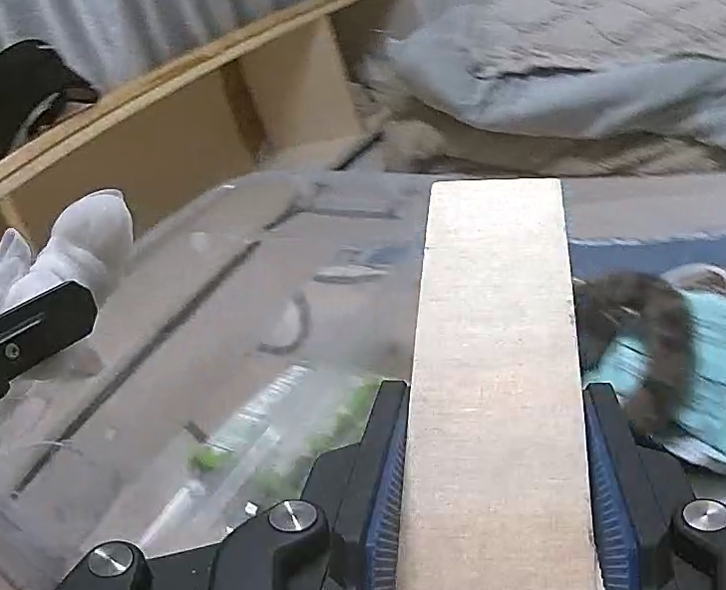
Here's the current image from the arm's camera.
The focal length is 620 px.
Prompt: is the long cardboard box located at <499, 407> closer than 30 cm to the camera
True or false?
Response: true

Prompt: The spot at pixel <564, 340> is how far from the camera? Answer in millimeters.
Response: About 111 mm.

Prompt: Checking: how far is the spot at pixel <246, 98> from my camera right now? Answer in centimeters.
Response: Somewhere near 125.8 cm.

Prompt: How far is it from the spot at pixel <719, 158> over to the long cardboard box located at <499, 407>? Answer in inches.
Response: Somewhere around 30.2 in.

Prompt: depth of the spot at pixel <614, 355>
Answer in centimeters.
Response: It's roughly 41.9 cm from the lens.

